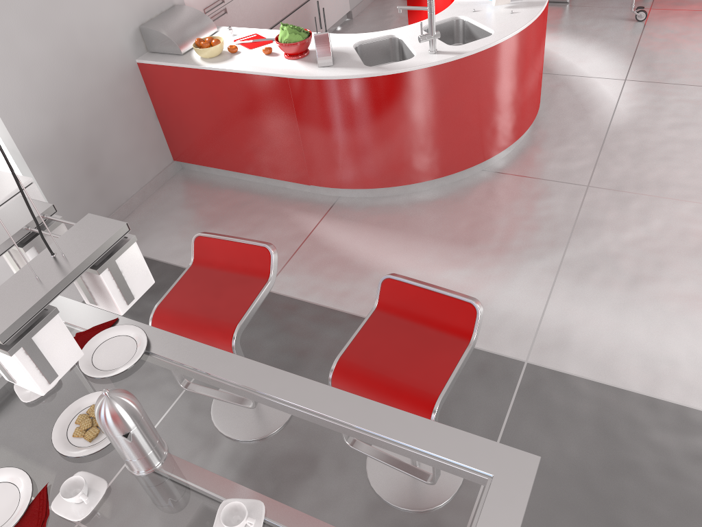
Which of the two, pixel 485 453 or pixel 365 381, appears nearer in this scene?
pixel 485 453

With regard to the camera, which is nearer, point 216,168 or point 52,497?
point 52,497

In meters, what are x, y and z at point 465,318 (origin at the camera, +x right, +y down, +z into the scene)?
(0.39, 0.19, 2.09)

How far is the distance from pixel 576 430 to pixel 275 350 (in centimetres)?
149

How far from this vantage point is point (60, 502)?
1523mm

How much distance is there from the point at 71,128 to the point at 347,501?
319cm

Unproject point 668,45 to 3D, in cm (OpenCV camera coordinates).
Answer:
(268, -184, 514)

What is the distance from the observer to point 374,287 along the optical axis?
341cm

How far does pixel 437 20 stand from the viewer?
12.8 ft

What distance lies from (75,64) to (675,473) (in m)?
3.80

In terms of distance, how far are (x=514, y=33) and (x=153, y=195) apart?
269 centimetres

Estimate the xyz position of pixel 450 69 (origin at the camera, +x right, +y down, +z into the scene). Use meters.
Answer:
(0.57, -1.11, 3.50)

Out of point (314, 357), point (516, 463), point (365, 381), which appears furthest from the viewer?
point (314, 357)

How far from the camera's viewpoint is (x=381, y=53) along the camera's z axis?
3.89m

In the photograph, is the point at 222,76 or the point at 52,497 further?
the point at 222,76

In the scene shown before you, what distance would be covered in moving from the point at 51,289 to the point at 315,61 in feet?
9.67

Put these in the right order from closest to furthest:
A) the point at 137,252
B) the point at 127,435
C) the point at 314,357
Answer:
the point at 137,252
the point at 127,435
the point at 314,357

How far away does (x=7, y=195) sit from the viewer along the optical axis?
9.69 ft

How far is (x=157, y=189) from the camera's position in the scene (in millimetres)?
4474

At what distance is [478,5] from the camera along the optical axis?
13.1 ft

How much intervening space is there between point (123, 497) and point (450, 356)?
3.55ft

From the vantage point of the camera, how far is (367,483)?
4.82 ft

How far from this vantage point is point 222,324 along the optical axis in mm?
2305
